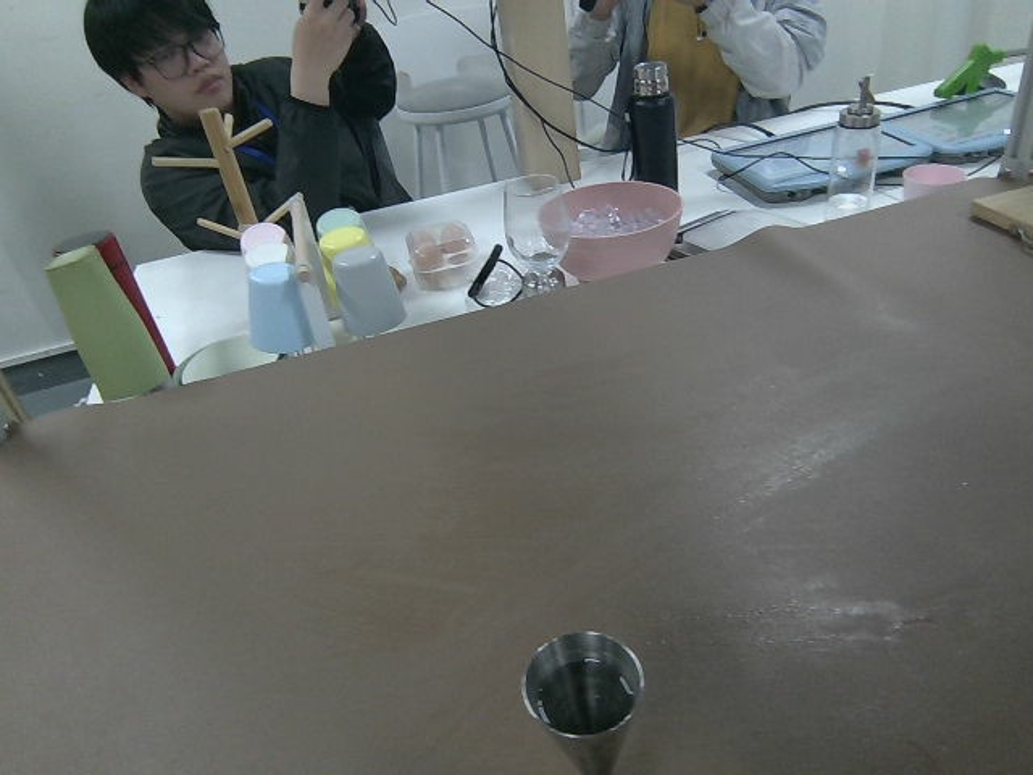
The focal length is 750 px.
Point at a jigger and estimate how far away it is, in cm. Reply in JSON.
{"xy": [583, 687], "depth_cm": 32.0}
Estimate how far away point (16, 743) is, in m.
0.439
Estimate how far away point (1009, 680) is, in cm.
39.0
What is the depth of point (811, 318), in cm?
70.5
